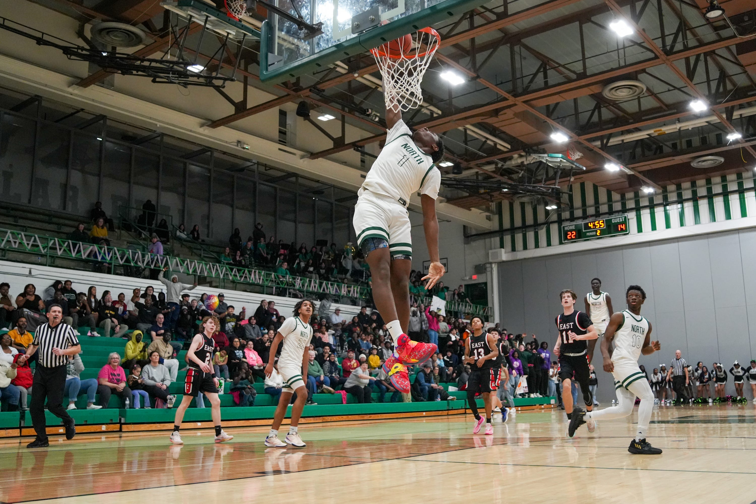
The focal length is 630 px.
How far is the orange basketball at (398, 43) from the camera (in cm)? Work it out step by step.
Edges: (384, 46), (411, 35)
Actual size ≈ 28.1 cm
Apparent size = √((411 - 384)² + (46 - 35)²) = 29 px
Depth = focal length × actual size / apparent size = 630 × 28.1 / 29 = 610.4 cm
